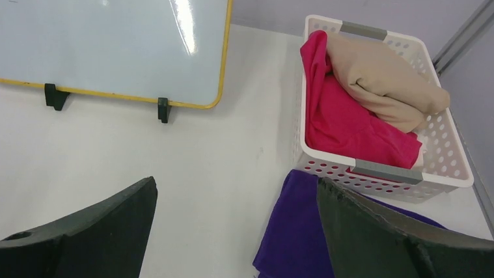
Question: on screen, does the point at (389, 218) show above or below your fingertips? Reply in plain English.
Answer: In the image, the point at (389, 218) is below the fingertips.

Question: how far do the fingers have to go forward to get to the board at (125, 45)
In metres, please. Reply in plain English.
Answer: The forward distance from the fingertips along the approach axis to the board at (125, 45) is 0.261 metres.

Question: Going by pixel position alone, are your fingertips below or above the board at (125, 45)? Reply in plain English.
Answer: The fingertips appear below the board at (125, 45) in the 2D image.

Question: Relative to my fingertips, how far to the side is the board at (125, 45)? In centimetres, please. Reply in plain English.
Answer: Lining my fingers up with the board at (125, 45) takes a sideways move of 14.8 centimetres left.

